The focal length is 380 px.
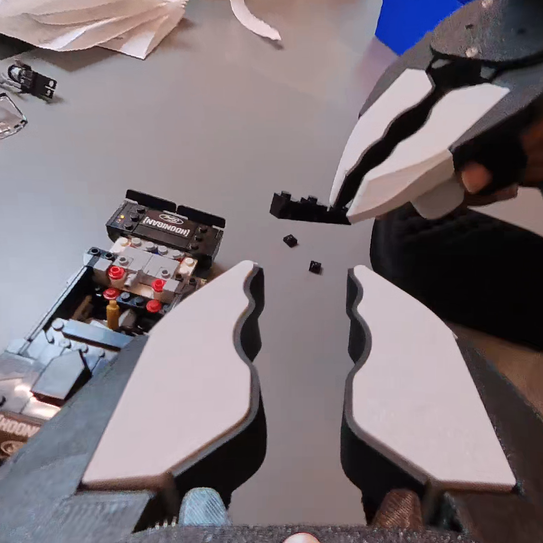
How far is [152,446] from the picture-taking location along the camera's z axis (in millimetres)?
67

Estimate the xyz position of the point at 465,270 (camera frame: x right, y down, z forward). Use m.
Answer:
(0.149, 0.000, 0.278)

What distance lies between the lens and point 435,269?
27.4cm

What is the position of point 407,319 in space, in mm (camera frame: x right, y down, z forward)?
(36, 13, 96)

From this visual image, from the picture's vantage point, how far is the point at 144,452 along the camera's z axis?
0.217 feet

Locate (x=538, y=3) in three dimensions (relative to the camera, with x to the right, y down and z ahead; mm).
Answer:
(134, -133, 188)

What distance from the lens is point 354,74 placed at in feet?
1.745

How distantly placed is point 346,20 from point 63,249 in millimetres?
654

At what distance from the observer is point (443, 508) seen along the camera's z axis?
57mm

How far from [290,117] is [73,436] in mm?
401

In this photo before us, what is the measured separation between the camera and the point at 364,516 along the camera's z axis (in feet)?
0.585

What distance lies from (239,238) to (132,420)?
222 millimetres

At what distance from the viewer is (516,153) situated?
7.18 inches

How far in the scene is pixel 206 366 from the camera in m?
0.084

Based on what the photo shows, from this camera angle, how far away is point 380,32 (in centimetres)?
66.1
